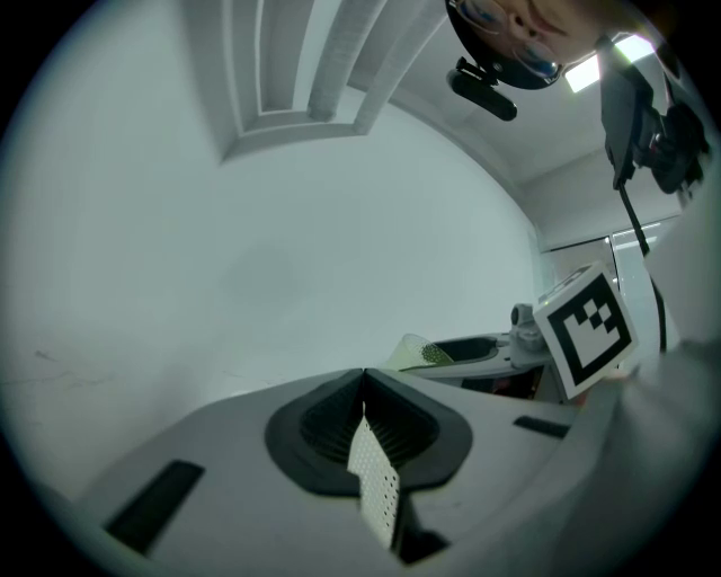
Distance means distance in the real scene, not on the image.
How far is it from pixel x=425, y=200 over to pixel x=499, y=196? 106.9cm.
How far is it from pixel x=317, y=191 over to pixel x=430, y=405? 69.1cm.
How far is it from pixel x=313, y=133 over to pixel x=381, y=327? 89.3cm.
